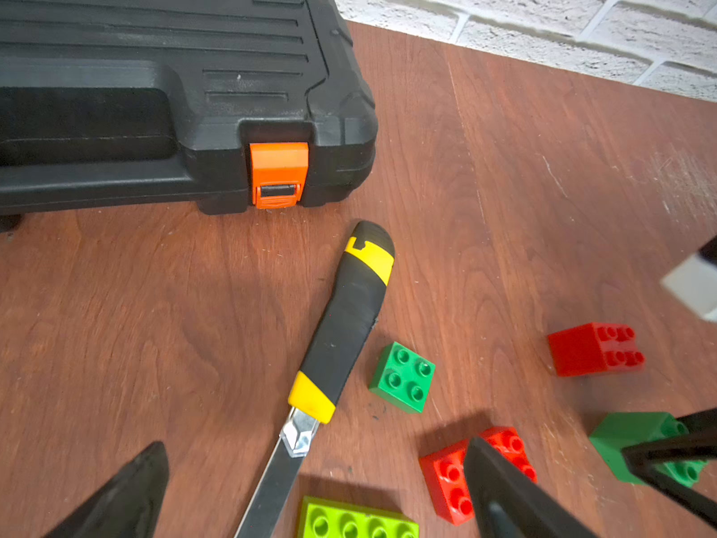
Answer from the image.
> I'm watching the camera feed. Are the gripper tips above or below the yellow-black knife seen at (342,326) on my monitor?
below
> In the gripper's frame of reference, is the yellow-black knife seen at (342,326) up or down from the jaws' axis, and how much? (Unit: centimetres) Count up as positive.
-3.1
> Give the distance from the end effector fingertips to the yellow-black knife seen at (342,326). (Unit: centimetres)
11.0
